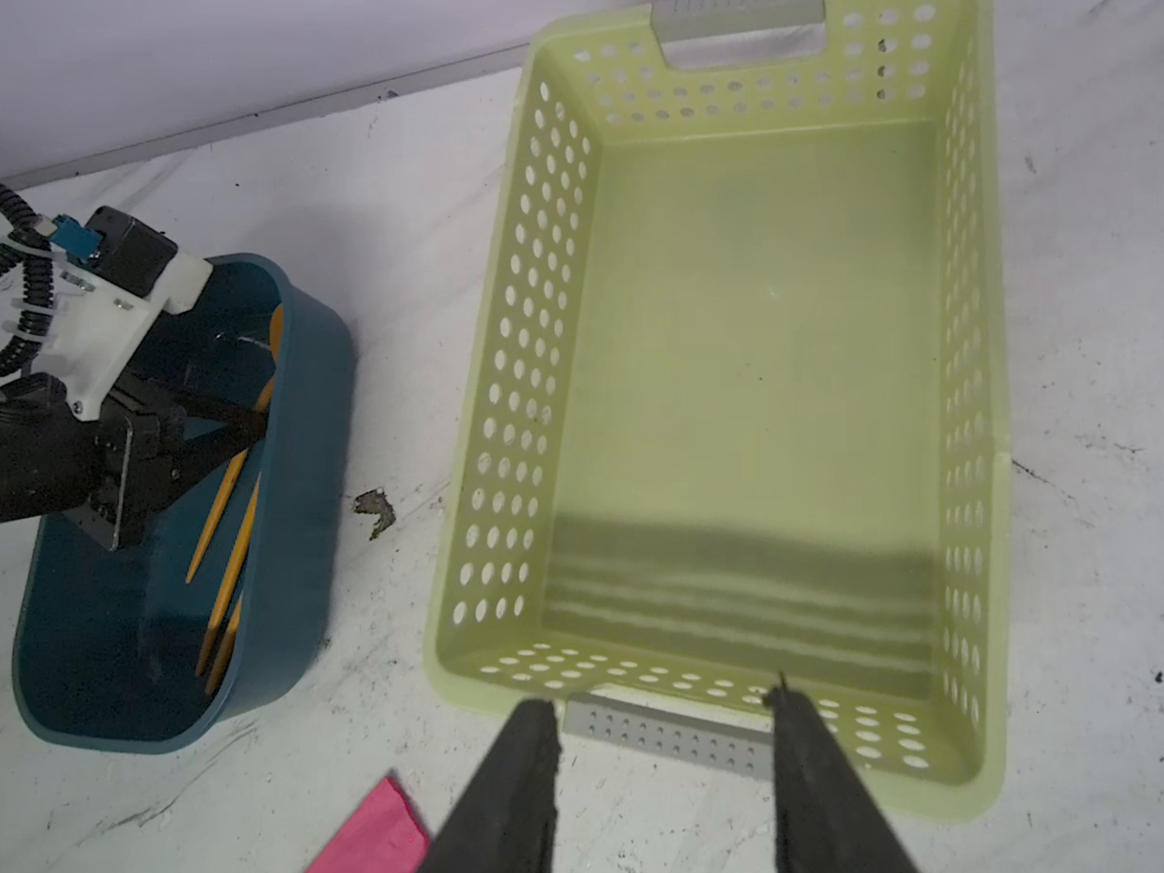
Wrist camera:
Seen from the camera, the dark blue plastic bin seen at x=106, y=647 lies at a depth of 14.9 in.
